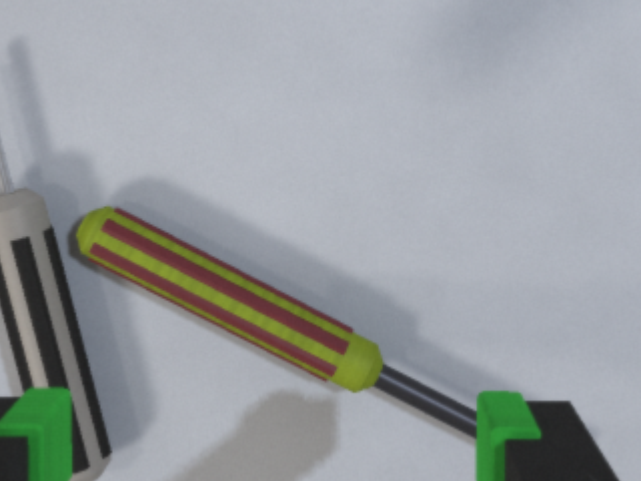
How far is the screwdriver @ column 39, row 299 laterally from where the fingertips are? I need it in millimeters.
Best guess: 58mm to the left.

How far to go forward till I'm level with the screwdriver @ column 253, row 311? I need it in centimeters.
The screwdriver @ column 253, row 311 is 6.9cm ahead.

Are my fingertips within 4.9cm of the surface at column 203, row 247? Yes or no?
no

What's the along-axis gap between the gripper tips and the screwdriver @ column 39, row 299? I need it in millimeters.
67mm or so.

